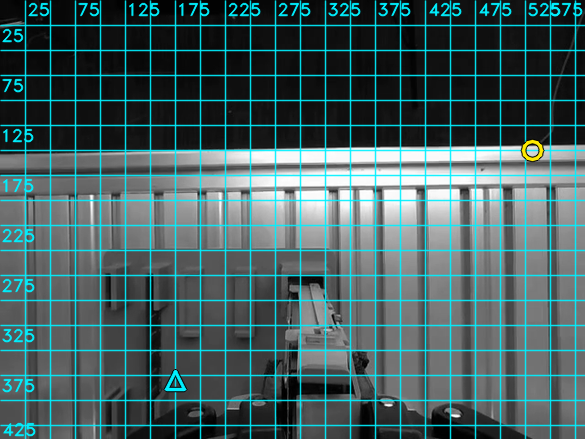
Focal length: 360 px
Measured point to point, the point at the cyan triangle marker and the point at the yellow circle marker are 0.381m apart.
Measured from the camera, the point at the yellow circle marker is 0.325m away.
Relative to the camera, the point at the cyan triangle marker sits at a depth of 0.319m.
